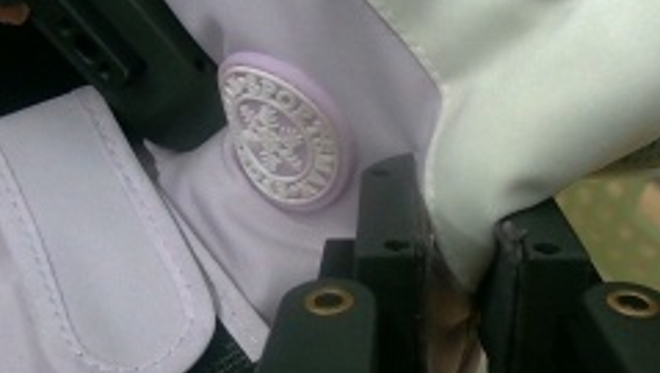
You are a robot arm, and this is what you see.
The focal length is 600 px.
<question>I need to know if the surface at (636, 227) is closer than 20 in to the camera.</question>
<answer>yes</answer>
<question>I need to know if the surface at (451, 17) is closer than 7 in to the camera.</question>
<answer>yes</answer>
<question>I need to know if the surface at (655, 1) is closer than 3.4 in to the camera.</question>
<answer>yes</answer>
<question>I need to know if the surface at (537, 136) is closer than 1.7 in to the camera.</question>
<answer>no</answer>
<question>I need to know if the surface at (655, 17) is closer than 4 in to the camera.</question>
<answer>yes</answer>
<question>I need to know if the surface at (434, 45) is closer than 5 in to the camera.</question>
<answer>yes</answer>
